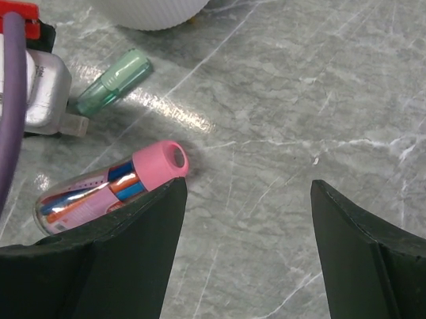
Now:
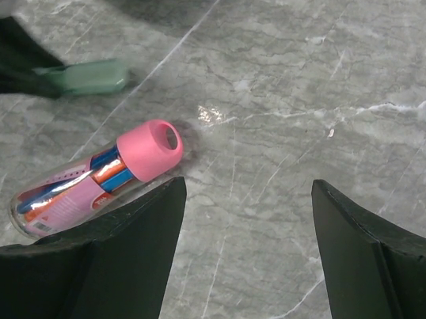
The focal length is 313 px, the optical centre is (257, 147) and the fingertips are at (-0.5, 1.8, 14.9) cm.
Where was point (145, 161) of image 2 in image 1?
[155, 176]
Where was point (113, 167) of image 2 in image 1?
[128, 179]
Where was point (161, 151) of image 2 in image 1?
[170, 168]
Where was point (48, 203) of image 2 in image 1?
[69, 207]
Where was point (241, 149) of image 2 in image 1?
[238, 169]
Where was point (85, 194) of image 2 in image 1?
[101, 201]
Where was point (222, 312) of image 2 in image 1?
[212, 311]
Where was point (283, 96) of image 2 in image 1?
[277, 126]
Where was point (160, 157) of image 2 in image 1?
[168, 173]
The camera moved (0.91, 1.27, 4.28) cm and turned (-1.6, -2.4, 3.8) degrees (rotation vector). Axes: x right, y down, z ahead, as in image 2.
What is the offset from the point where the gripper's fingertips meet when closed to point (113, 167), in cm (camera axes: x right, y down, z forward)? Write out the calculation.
In image 1: (128, 179)
Lens distortion: small
With the camera's turn undone = (128, 179) rotated by (1.6, 2.4, -3.8) degrees = (145, 178)
Parallax in x = 145 − 113 = 32 px
Pixels from centre = 145 − 257 = -112 px
Depth = (focal length × move right − pixels from centre × move ahead) / parallax = (313 × 0.91 − (-112) × 4.28) / 32 = (284.83 − (-479.36)) / 32 = 764.19 / 32 = 23.9 cm
Right of the camera = (x − centre x) × depth / focal length = (113 − 257) × 23.9 / 313 = -11.0 cm
Down from the camera = (y − centre y) × depth / focal length = (167 − 147) × 23.9 / 313 = 1.5 cm
From the fingertips = (right, down, depth) − fingertips = (-11.0, 1.5, 23.9) − (-0.5, 1.8, 14.9) = (-10.5, -0.3, 9.0) cm
Between the fingers? no
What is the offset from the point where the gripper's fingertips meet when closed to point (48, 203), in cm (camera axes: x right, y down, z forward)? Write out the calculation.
In image 1: (69, 207)
Lens distortion: small
With the camera's turn undone = (69, 207) rotated by (1.6, 2.4, -3.8) degrees = (91, 208)
Parallax in x = 91 − 48 = 43 px
Pixels from centre = 91 − 257 = -166 px
Depth = (focal length × move right − pixels from centre × move ahead) / parallax = (313 × 0.91 − (-166) × 4.28) / 43 = (284.83 − (-710.48)) / 43 = 995.31 / 43 = 23.1 cm
Right of the camera ≈ -15.6 cm
Down from the camera ≈ 4.2 cm
From the fingertips = (right, down, depth) − fingertips = (-15.6, 4.2, 23.1) − (-0.5, 1.8, 14.9) = (-15.1, 2.4, 8.2) cm
Between the fingers? no
